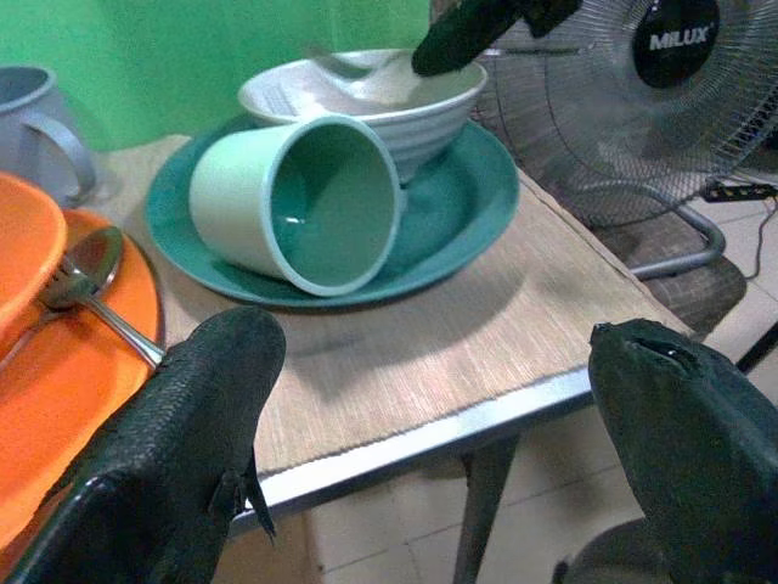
Query: Judging by the image, how wide do you think the pale green mug at <298, 203> is? A rough figure will do. Write numbers in words.
Result: Ten centimetres
Query: please estimate depth for the pale green mug at <298, 203>
A rough figure will do. Write numbers in words.
Result: Twenty-seven centimetres
